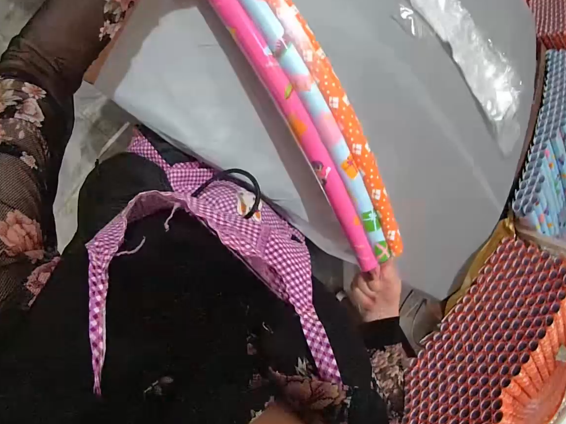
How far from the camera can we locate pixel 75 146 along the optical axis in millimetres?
706

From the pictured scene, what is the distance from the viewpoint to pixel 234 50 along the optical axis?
342 millimetres

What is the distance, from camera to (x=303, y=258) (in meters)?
0.30

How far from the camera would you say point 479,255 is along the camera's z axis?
617mm

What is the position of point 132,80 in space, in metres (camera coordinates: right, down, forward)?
(-0.194, -0.175, 0.337)

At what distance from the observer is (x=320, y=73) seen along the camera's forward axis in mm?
338

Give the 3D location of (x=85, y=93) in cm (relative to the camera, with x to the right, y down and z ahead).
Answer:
(-55.6, -34.3, 68.3)

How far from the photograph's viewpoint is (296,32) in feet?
1.06

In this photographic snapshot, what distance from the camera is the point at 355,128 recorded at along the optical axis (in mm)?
359

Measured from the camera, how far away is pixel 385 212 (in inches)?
15.45

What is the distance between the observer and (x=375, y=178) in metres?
0.38
